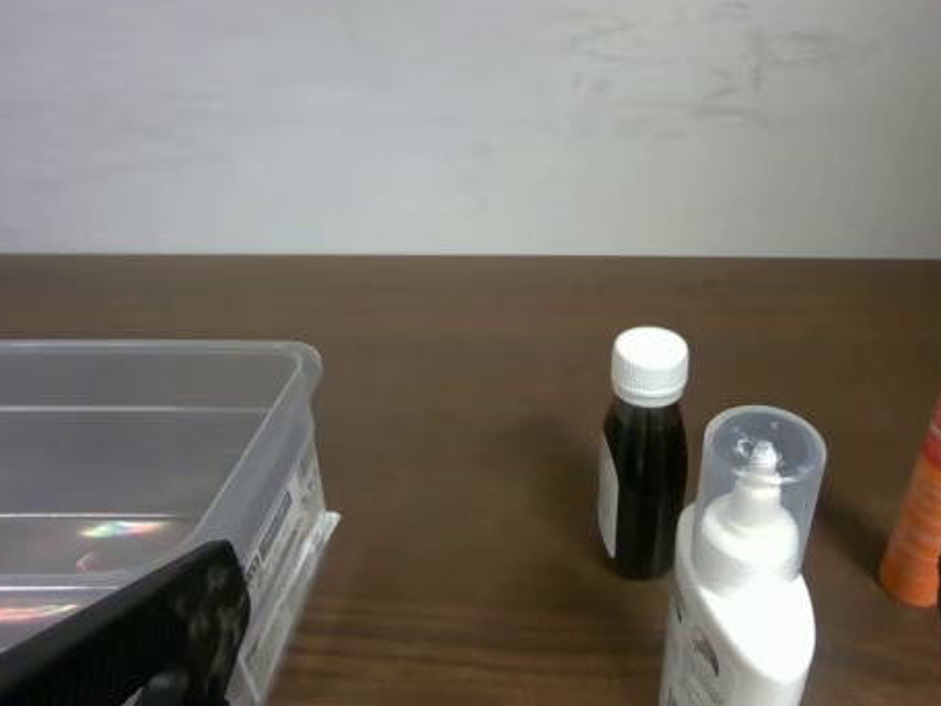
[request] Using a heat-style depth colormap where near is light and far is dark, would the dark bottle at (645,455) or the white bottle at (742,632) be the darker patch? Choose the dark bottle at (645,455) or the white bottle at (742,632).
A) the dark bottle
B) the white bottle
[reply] A
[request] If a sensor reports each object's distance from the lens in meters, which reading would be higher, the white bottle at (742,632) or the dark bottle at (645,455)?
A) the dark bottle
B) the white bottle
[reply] A
